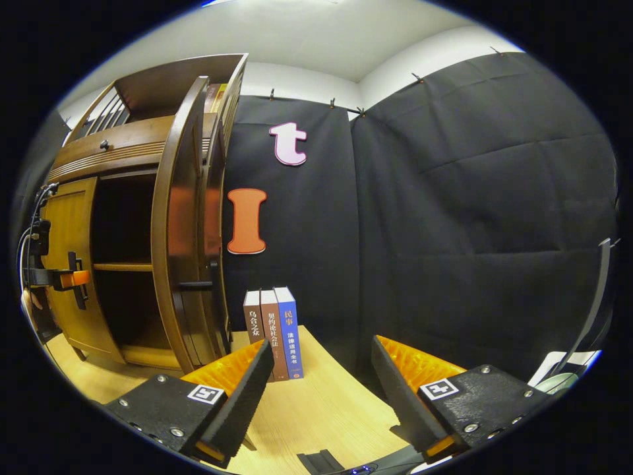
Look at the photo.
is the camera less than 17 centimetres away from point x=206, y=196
No.
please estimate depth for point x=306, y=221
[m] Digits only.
1.079
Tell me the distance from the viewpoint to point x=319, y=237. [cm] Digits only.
109.2
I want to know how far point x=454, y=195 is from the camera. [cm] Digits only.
64.8
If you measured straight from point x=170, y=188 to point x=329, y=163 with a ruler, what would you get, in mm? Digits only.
1126
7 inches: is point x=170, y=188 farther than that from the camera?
No.
